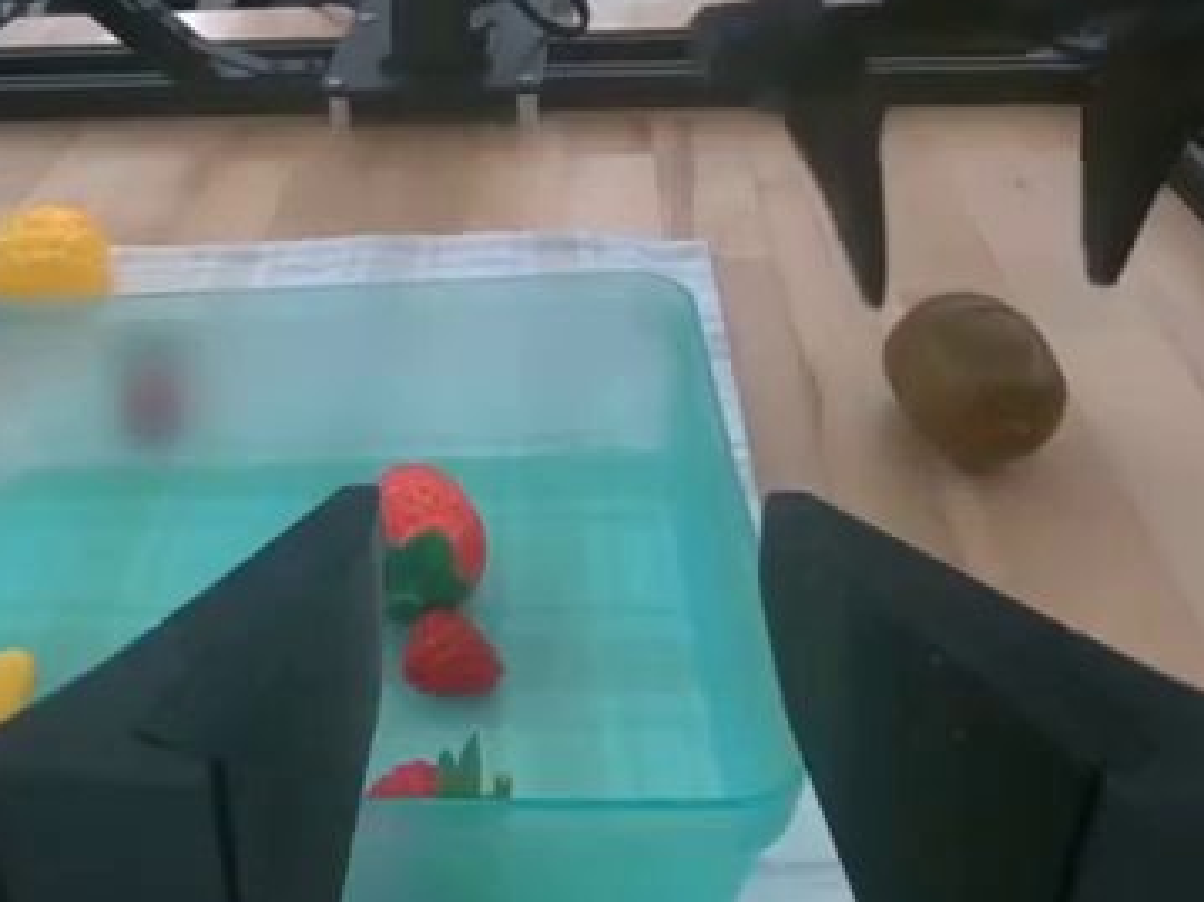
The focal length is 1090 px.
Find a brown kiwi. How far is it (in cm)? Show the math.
Location: (967, 357)
Opposite edges: (909, 311), (1042, 443)
Apparent size = sqrt((1042 - 909)^2 + (443 - 311)^2) = 187 px
Real size: about 6.1 cm
Depth = focal length * real size / apparent size = 1090 * 6.1 / 187 = 35.6 cm
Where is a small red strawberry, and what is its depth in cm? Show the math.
Location: (451, 658)
Opposite edges: (404, 652), (494, 652)
Apparent size = 494 - 404 = 90 px
Real size: about 2.4 cm
Depth = focal length * real size / apparent size = 1090 * 2.4 / 90 = 29.1 cm
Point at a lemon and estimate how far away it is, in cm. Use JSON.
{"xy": [41, 253], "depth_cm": 44.0}
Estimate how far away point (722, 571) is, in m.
0.281
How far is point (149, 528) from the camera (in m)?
0.365
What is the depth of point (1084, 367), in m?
0.410
